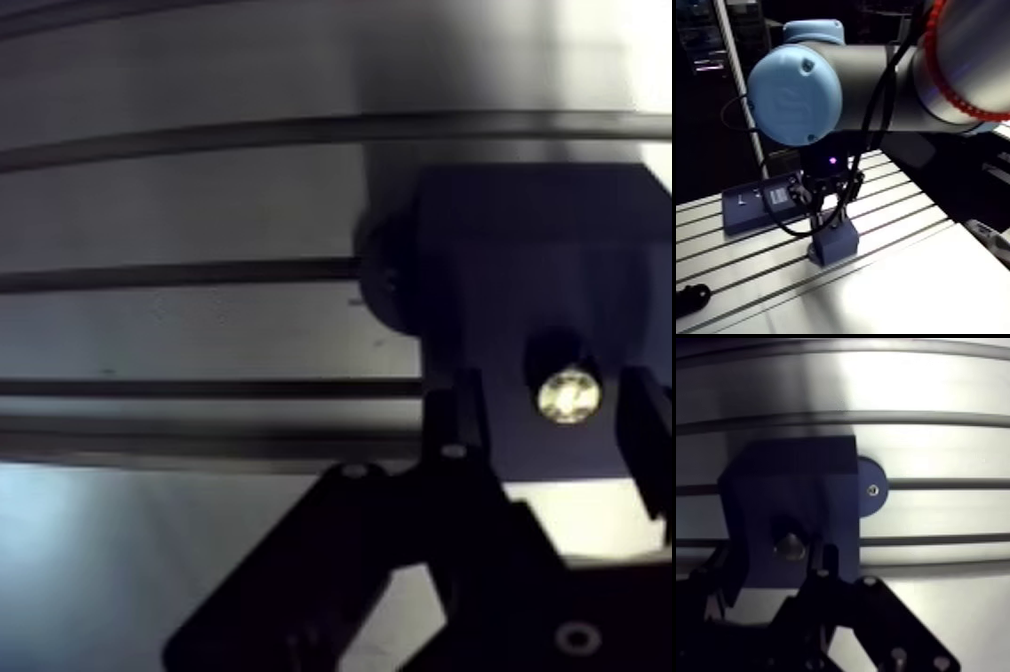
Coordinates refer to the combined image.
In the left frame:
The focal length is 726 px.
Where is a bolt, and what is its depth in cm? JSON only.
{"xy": [567, 393], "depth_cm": 17.8}
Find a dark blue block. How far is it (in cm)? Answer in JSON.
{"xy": [564, 247], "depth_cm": 16.9}
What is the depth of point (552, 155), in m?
0.228
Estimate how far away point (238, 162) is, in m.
0.231
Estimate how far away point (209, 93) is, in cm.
21.9
